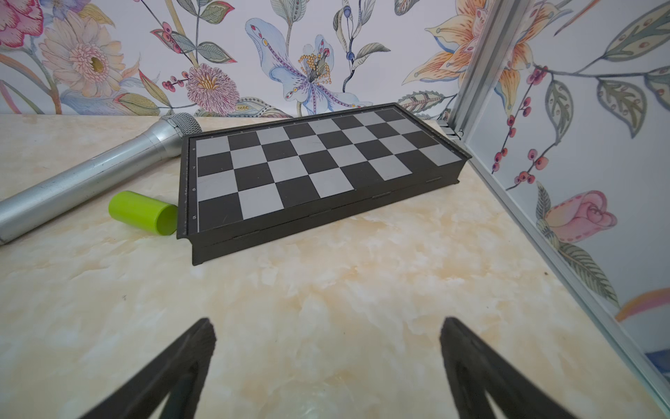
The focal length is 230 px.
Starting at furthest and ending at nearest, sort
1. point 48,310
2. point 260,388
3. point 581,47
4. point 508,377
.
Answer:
1. point 581,47
2. point 48,310
3. point 260,388
4. point 508,377

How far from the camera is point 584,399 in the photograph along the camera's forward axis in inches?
6.13

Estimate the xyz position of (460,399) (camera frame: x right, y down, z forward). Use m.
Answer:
(0.047, 0.066, 0.084)

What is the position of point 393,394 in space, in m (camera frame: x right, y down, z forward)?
(0.044, 0.119, 0.155)

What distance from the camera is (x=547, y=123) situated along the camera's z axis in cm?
31.7

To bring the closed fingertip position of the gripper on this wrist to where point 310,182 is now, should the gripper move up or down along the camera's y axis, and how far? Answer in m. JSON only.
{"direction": "up", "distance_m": 0.069}

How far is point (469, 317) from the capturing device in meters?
0.191

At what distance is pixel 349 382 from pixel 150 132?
334 mm

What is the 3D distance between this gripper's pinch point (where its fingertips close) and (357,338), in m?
0.097

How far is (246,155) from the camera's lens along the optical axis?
0.275 m

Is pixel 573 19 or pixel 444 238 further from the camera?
pixel 573 19

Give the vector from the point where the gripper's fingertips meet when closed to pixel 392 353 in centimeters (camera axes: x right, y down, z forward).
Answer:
(4.7, 5.3, 7.6)

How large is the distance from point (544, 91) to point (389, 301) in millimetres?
351

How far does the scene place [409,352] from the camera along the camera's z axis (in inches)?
6.77

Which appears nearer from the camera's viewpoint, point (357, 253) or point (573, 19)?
point (357, 253)

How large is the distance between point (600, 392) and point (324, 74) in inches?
18.41

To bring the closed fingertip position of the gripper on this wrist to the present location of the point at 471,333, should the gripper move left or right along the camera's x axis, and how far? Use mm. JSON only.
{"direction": "right", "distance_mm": 49}

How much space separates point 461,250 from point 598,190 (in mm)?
177

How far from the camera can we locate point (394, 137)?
0.320 meters

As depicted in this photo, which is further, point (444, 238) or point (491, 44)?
point (491, 44)

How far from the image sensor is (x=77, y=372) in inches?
6.17

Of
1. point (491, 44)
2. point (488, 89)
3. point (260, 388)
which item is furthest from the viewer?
point (488, 89)

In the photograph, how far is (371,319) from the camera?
0.188 metres

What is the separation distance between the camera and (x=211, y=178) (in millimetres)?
242

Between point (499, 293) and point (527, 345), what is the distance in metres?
0.039

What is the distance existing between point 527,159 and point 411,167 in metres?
0.212

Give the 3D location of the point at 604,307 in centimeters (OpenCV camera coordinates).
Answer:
(29.2, 10.5, 24.7)
